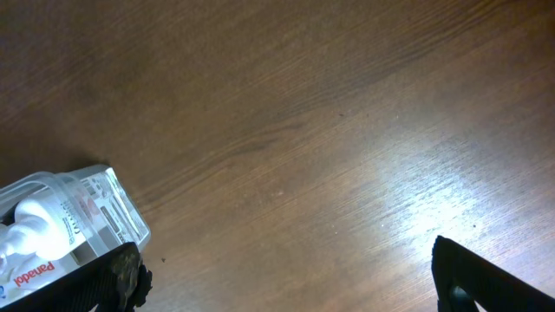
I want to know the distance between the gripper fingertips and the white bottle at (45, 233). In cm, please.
roughly 25.2 centimetres

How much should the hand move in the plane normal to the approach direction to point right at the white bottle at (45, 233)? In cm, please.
20.2 centimetres left / 9.3 centimetres down

